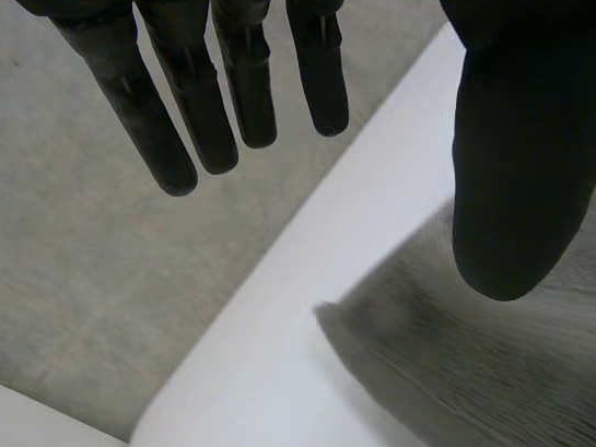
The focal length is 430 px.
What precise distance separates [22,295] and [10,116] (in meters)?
0.21

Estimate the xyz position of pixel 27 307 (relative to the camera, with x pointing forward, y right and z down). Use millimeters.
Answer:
(541, -335, 105)

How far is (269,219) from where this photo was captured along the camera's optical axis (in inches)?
24.60

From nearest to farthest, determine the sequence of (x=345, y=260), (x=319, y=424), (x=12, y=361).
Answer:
1. (x=319, y=424)
2. (x=345, y=260)
3. (x=12, y=361)

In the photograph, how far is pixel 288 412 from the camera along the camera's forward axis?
34.8 centimetres

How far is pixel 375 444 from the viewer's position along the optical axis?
0.25 m

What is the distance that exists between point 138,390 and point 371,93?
546 mm

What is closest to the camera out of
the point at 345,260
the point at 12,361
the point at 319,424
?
the point at 319,424

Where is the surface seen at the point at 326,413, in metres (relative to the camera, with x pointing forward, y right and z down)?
(0.309, 0.021, 0.140)

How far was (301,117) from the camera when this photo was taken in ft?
2.04

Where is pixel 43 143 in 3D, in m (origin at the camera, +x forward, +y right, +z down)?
(0.523, -0.303, -0.095)

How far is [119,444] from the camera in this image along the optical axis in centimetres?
56.6

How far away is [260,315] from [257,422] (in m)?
0.16

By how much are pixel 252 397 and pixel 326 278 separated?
0.14 metres

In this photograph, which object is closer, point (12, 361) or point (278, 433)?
point (278, 433)

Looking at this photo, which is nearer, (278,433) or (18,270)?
(278,433)

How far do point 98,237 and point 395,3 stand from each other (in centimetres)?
53.8

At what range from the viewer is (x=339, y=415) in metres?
0.30

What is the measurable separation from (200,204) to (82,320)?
0.700 ft

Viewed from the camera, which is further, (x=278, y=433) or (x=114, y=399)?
(x=114, y=399)

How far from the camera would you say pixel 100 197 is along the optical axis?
0.55m

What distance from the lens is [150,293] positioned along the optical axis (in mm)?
585

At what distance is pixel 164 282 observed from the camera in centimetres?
59.0
